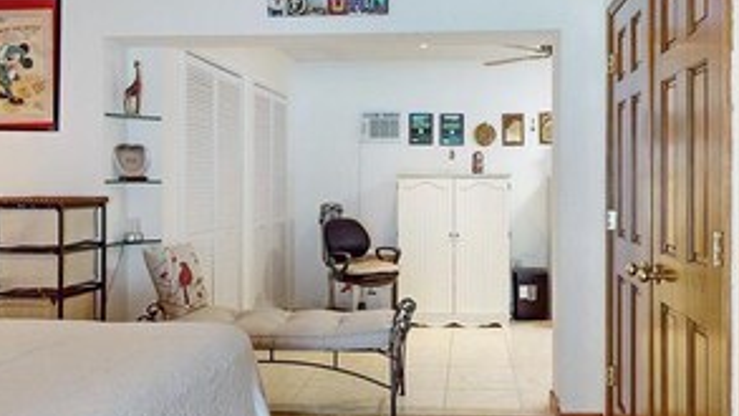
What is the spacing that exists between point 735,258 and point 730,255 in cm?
3

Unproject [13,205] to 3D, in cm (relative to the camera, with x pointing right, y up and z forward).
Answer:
(-171, 2, 338)

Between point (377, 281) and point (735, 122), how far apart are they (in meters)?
3.88

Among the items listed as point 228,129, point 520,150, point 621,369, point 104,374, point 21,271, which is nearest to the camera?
point 104,374

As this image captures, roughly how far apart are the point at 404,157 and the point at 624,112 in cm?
346

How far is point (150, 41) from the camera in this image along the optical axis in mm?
3706

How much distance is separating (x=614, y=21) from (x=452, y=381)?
2394mm

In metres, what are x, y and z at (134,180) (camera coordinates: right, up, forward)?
(-1.30, 0.17, 3.84)

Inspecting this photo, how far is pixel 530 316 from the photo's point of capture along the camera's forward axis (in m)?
5.70

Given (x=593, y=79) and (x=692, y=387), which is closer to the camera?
(x=692, y=387)

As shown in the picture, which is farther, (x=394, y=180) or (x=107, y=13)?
(x=394, y=180)

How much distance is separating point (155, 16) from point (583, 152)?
2392 millimetres

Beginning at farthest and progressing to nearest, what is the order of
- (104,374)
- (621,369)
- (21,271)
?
(21,271), (621,369), (104,374)

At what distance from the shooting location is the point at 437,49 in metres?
5.39

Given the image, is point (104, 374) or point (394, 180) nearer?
point (104, 374)

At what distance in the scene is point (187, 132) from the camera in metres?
4.33

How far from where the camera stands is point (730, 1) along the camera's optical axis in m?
1.57

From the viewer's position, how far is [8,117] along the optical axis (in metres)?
3.76

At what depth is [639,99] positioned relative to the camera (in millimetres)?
2493

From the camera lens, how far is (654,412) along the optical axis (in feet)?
7.62

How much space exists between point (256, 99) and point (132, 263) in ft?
6.49

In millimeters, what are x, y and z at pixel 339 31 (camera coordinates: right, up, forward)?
(-140, 942, 3442)

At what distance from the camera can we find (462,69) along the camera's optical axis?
19.7 feet
